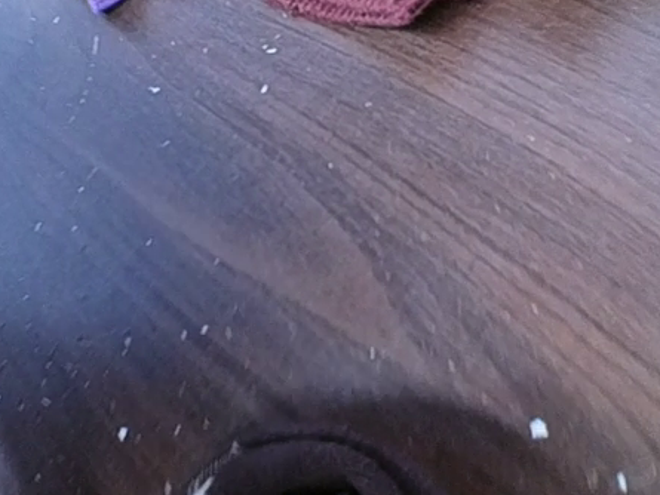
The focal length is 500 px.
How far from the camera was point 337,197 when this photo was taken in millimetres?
125

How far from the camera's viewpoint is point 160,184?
151mm

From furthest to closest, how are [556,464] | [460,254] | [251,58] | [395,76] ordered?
[251,58] → [395,76] → [460,254] → [556,464]

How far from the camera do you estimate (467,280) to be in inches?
4.19

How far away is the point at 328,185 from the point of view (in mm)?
127

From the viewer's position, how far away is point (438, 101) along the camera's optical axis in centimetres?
12.2

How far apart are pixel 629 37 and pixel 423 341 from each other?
9.4cm

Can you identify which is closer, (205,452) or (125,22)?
(205,452)

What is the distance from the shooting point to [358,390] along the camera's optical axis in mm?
108

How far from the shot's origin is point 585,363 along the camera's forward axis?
0.300 ft

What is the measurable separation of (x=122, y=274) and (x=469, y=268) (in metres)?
0.102

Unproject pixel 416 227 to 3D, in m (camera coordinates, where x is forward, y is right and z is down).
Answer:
(0.115, 0.020, -0.005)

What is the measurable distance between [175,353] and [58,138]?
0.384ft

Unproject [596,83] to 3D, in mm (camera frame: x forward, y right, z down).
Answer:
(107, 65, -40)

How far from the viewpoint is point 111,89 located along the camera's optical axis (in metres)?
0.179

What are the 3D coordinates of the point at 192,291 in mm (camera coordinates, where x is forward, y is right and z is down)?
(134, -38, 12)

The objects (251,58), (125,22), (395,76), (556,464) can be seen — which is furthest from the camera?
(125,22)

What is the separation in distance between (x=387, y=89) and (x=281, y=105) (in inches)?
1.26

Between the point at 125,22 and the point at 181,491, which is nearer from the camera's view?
the point at 181,491

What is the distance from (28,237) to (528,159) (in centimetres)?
17.7

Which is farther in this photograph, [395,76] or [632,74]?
[395,76]

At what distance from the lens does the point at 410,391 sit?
0.104 meters
